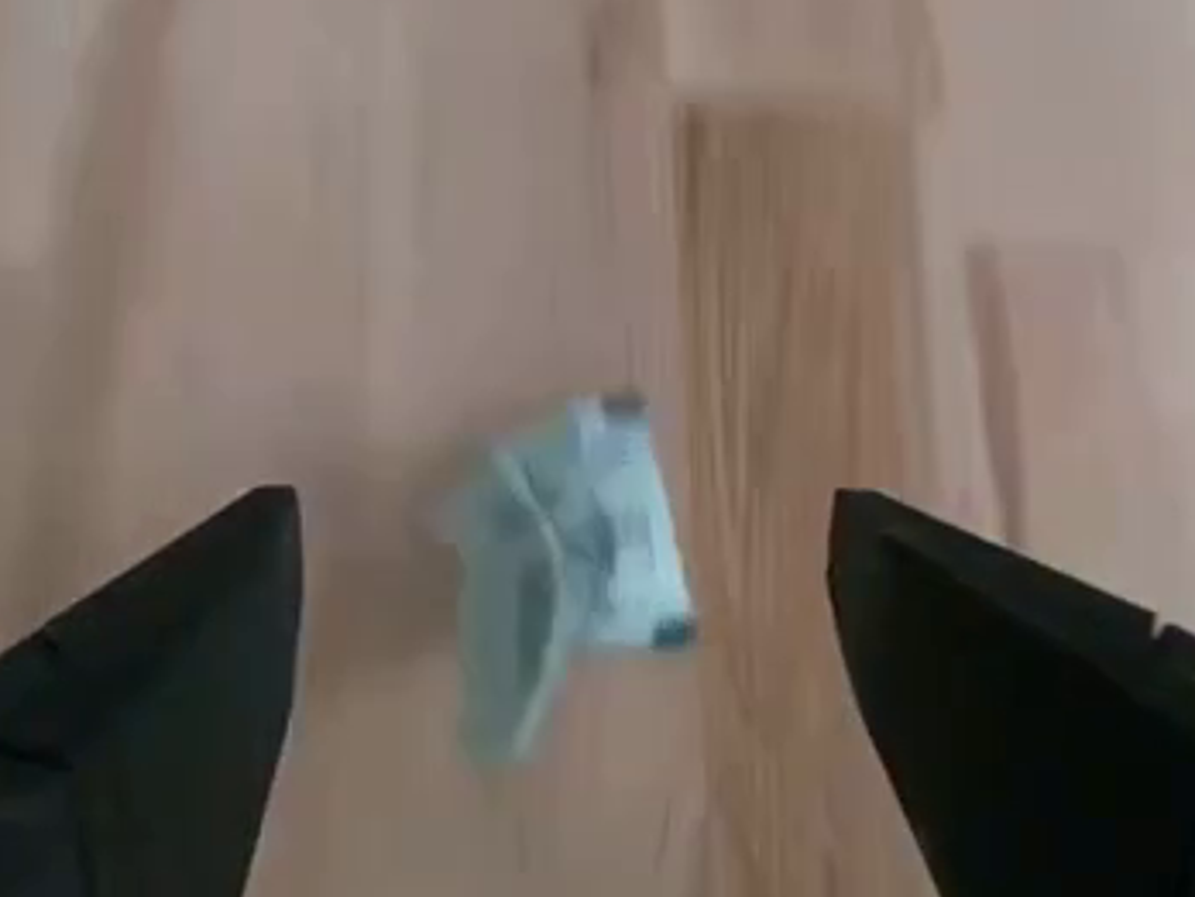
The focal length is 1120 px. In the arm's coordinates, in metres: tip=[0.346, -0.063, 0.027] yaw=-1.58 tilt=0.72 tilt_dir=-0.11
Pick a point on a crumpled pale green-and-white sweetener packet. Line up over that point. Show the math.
Crumpled pale green-and-white sweetener packet: pixel (564, 555)
Where the gripper would land: (528, 586)
Gap right in the picture ≈ 0.005 m
Gap up in the picture ≈ 0.004 m
Picture right, in the arm's axes = (cos(yaw), sin(yaw)) = (cos(-1.58), sin(-1.58)) = (-0.009, -1.000)
Picture up, in the arm's axes = (-sin(yaw), cos(yaw)) = (1.000, -0.009)
Move = gap right · picture right + gap up · picture up = 0.005 · (-0.009, -1.000) + 0.004 · (1.000, -0.009) = (0.004, -0.005) m
New position = tip + move = (0.346, -0.063) + (0.004, -0.005) = (0.350, -0.068) m
Distance to move = √(0.004² + (-0.005)²) = 0.006 m
Lined up before the move (within 0.02 m)? 0.006 < 0.02, so yes
